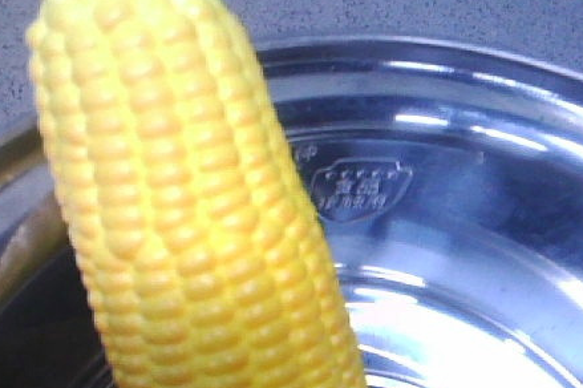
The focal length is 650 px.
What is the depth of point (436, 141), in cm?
16.6
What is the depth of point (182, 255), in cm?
10.3
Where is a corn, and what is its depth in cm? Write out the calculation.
Pixel: (205, 262)
Endpoints: (106, 350), (335, 281)
Apparent span = √((335 − 106)² + (350 − 281)²) = 239 px
Actual span ≈ 4.2 cm
Depth = focal length × actual span ÷ apparent span = 650 × 4.2 ÷ 239 = 11.4 cm
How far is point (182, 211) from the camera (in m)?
0.10
